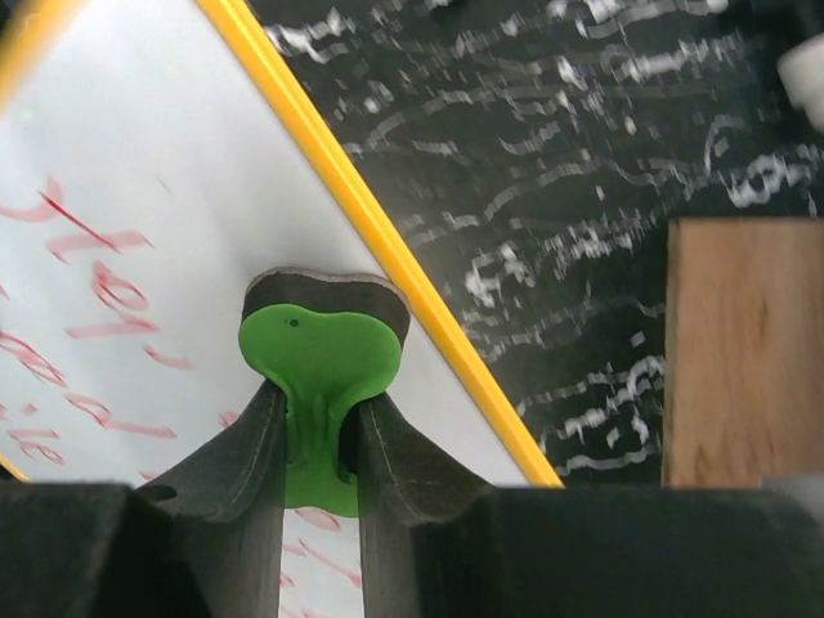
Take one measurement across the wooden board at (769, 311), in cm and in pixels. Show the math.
Actual size ≈ 17.0 cm
Endpoints: (769, 220), (769, 474)
Apparent size = 474 − 220 = 254 px
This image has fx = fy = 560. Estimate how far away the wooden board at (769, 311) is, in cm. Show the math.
Distance from the camera = focal length × actual size ÷ apparent size = 560 × 17.0 ÷ 254 = 37.5 cm
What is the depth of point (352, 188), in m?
0.118
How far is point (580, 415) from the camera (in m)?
0.378
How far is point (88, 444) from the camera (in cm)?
24.1
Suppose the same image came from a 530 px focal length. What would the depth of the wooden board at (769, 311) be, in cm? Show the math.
Distance from the camera = focal length × actual size ÷ apparent size = 530 × 17.0 ÷ 254 = 35.5 cm
